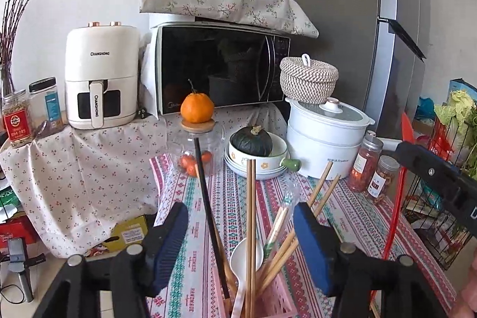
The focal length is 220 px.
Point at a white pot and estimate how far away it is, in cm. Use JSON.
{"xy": [314, 153], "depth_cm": 51.1}
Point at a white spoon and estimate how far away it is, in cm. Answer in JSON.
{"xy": [238, 256], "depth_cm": 20.4}
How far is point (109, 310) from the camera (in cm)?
40.4
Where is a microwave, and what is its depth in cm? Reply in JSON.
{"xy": [232, 63], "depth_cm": 59.8}
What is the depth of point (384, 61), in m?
0.550
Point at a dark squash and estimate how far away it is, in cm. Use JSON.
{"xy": [254, 141], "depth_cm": 50.5}
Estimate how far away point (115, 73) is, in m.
0.470
